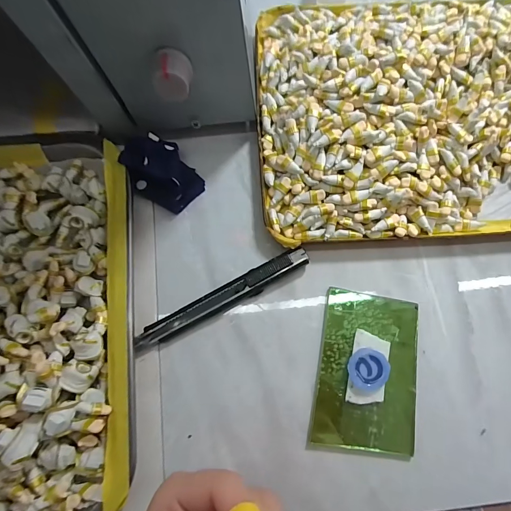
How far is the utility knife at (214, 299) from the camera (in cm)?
23.3
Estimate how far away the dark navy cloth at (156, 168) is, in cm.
24.2
